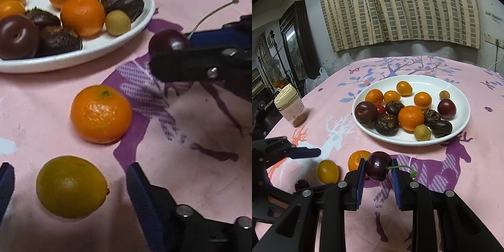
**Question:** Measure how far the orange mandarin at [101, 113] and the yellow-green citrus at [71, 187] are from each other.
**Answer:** Around 53 millimetres, point to point.

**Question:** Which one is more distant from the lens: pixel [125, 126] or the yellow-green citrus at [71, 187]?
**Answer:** Pixel [125, 126] is the more distant one.

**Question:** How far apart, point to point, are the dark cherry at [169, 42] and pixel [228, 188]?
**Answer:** Approximately 113 millimetres.

